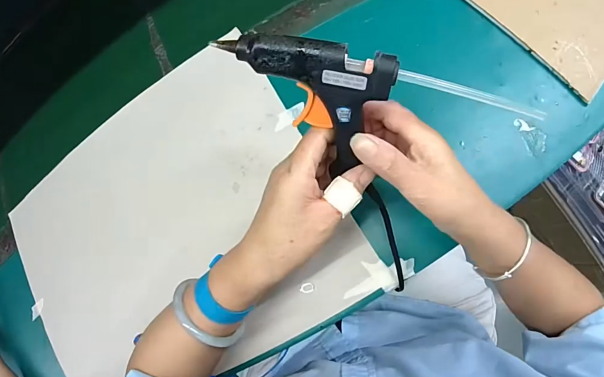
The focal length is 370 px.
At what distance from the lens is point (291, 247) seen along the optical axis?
10.20 inches

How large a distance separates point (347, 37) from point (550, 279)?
1.129 feet

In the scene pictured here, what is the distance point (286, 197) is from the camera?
25.6 centimetres

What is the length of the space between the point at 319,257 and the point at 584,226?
1.927ft

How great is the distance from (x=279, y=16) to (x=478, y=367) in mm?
451

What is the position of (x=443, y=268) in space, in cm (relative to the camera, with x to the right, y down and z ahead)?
(19.9, 12.0, 49.8)

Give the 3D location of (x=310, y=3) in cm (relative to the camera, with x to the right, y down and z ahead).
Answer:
(0.5, -23.7, 43.5)

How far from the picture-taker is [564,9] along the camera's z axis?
0.351m

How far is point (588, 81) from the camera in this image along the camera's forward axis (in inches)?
13.21

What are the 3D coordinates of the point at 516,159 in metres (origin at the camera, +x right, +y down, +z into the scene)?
(0.229, -0.027, 0.349)

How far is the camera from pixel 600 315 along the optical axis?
243 millimetres

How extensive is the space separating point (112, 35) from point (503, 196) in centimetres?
60.2

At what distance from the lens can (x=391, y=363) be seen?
0.314m

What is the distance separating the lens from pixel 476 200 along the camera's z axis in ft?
0.827

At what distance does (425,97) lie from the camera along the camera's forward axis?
1.251ft

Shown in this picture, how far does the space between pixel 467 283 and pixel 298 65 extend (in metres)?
0.419

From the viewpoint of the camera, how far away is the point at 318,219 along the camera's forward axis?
261 mm
